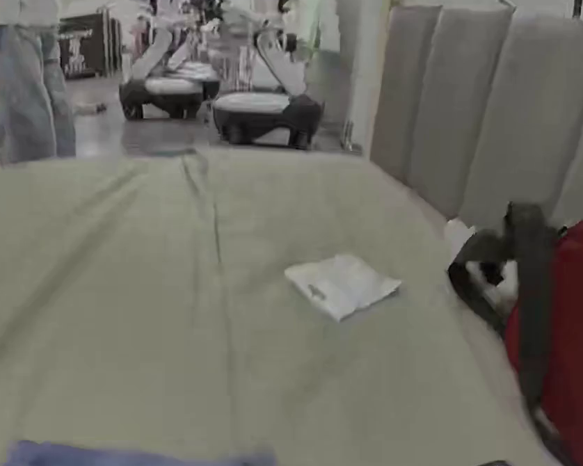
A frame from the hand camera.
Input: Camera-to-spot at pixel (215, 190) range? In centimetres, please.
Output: 57.0 cm
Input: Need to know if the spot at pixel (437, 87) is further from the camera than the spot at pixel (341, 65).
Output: No
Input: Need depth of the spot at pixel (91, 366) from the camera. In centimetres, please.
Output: 24.7 cm
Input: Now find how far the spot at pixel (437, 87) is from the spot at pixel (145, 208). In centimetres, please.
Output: 49.3 cm
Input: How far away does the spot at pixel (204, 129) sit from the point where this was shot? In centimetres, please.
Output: 305.4 cm
